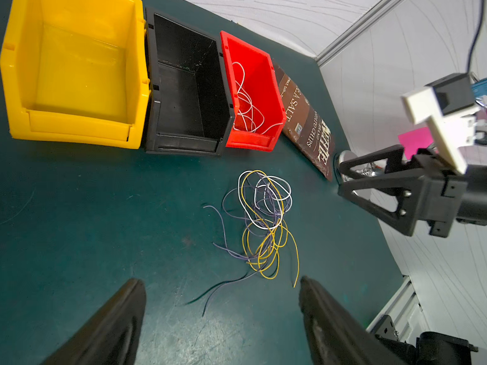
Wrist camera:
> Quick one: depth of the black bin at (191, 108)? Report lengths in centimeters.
About 36.5 cm.
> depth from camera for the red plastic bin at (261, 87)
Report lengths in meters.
About 0.428 m.
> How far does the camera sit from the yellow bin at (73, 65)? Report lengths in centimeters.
About 27.6 cm.
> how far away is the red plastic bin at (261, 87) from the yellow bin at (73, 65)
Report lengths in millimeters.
About 317 mm.
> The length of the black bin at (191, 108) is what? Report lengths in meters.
About 0.181 m.
